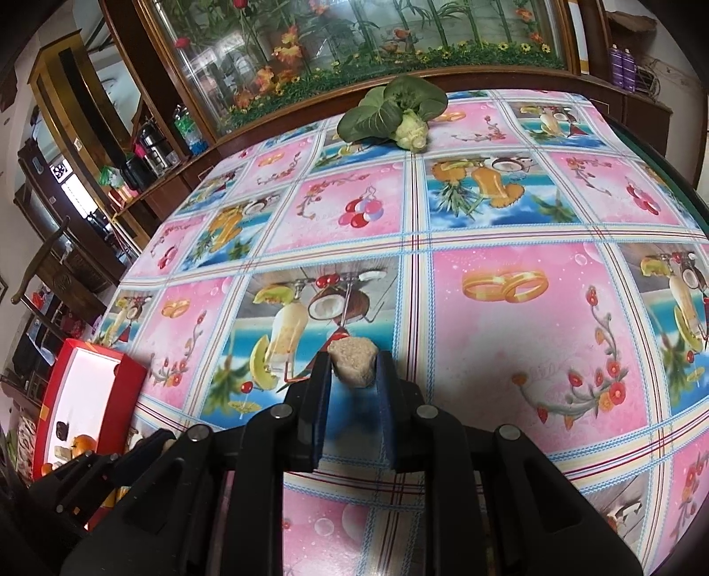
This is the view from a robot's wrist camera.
At what distance from the camera does the red tray near [129, 381] appear (inches)? Answer: 6.8
How far is the red tray near [129, 381] away from the surface at [325, 310] (inches)? Answer: 7.6
The surface at [246, 99] — depth (inches)? Answer: 39.5
Looking at this photo, is the surface at [322, 226] farther from the camera than the surface at [325, 310]? Answer: yes
So how far away from us is the surface at [167, 154] in this picture (inches)? Answer: 50.1
Which is farther out, the surface at [351, 84] or the surface at [181, 266]? Answer: surface at [351, 84]
distance from camera to the surface at [185, 340] (inches)? Answer: 8.0
Report the point-to-point distance between the surface at [351, 84] and the surface at [185, 340]. Report lengths in inches. Answer: 46.3
